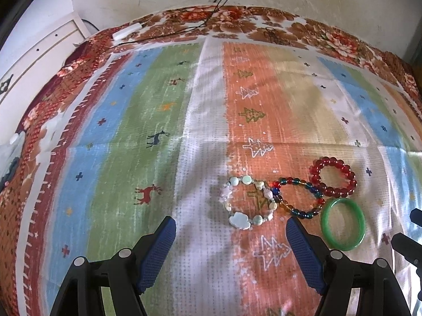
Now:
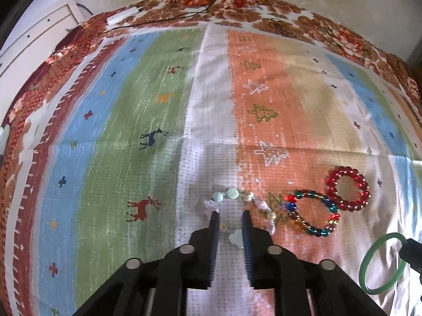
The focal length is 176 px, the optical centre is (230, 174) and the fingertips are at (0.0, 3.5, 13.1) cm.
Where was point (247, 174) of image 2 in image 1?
[236, 164]
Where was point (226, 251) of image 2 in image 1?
[216, 229]
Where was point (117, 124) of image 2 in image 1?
[127, 128]
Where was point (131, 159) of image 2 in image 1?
[139, 155]
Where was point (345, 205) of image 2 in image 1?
[329, 191]
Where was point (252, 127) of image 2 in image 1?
[241, 127]
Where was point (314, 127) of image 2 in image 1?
[300, 124]
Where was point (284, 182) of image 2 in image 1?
[269, 171]
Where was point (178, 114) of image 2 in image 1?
[179, 119]
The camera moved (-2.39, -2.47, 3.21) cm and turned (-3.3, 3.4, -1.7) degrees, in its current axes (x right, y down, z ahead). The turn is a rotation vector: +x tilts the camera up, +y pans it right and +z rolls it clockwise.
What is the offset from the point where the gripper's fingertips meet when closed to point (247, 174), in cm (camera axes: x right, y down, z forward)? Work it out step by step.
Same point in image 1: (236, 164)
Lens distortion: small
Without the rotation = (236, 164) rotated by (3.3, -3.4, 1.7) degrees = (226, 154)
Parallax in x = 226 - 247 = -21 px
Pixels from centre = 226 - 230 = -4 px
Depth = (focal length * move right - pixels from centre * move ahead) / parallax = (176 * (-2.39) - (-4) * 3.21) / (-21) = (-420.64 - (-12.84)) / (-21) = -407.8 / (-21) = 19.4 cm
Right of the camera = (x - centre x) * depth / focal length = (247 - 230) * 19.4 / 176 = 1.9 cm
Down from the camera = (y - centre y) * depth / focal length = (174 - 174) * 19.4 / 176 = 0.0 cm
From the fingertips = (right, down, depth) - fingertips = (1.9, 0.0, 19.4) - (0.0, 3.5, 13.1) = (1.9, -3.5, 6.3) cm
Between the fingers? no
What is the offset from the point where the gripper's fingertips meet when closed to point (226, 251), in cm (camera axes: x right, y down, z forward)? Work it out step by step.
Same point in image 1: (216, 229)
Lens distortion: too large to triangulate
Depth ≈ 14.9 cm
Right of the camera ≈ -0.4 cm
Down from the camera ≈ 7.0 cm
From the fingertips = (right, down, depth) - fingertips = (-0.4, 7.0, 14.9) - (0.0, 3.5, 13.1) = (-0.4, 3.5, 1.8) cm
Between the fingers? no
